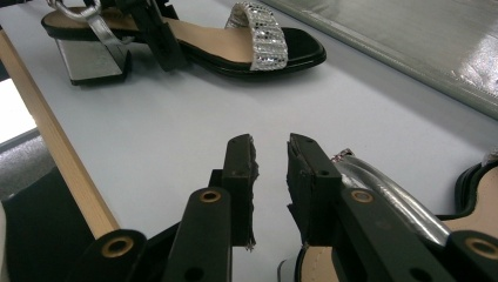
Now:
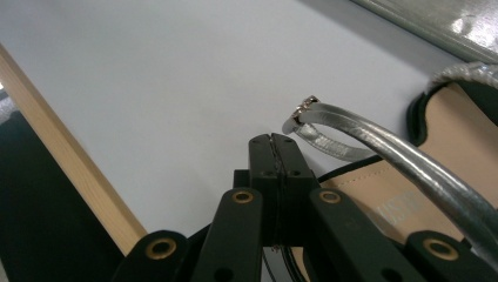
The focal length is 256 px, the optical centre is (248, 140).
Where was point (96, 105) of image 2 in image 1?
[131, 173]
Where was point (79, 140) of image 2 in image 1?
[113, 210]
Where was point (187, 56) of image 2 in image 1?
[218, 122]
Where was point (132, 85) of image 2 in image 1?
[165, 152]
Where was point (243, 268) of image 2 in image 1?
on the gripper
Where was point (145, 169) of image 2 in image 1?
hidden
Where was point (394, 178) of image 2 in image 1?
hidden
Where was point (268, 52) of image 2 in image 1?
[297, 117]
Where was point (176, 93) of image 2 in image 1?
[207, 161]
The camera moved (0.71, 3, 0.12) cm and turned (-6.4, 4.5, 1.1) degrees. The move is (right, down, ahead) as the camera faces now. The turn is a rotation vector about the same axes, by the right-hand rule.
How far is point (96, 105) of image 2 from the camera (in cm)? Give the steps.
Match in image 1: (131, 173)
Lens distortion: small
With the camera's turn undone = (131, 173) rotated by (6.4, -4.5, -1.1) degrees = (107, 147)
Disparity in y = 147 - 105 = 42 px
Pixels from centre = 147 - 140 = 7 px
Depth = (focal length · move down - pixels from centre · move ahead) / disparity = (256 · 3 - 7 · 0.12) / 42 = (768 - 0.84) / 42 = 767.16 / 42 = 18.3 cm
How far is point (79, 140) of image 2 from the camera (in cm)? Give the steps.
Match in image 1: (113, 210)
Lens distortion: small
With the camera's turn undone = (113, 210) rotated by (6.4, -4.5, -1.1) degrees = (91, 185)
Disparity in y = 185 - 140 = 45 px
Pixels from centre = 185 - 140 = 45 px
Depth = (focal length · move down - pixels from centre · move ahead) / disparity = (256 · 3 - 45 · 0.12) / 45 = (768 - 5.4) / 45 = 762.6 / 45 = 16.9 cm
